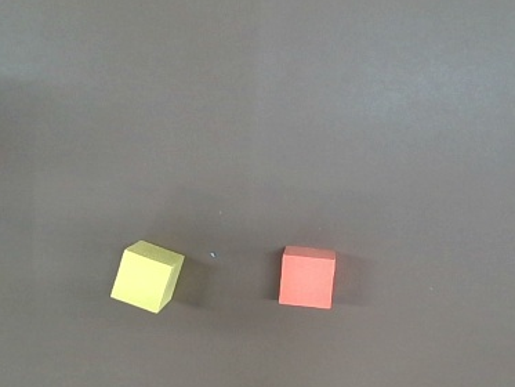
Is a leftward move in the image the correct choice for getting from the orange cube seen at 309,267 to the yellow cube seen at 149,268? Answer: Yes
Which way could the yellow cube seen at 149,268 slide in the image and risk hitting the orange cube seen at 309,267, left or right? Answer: Right
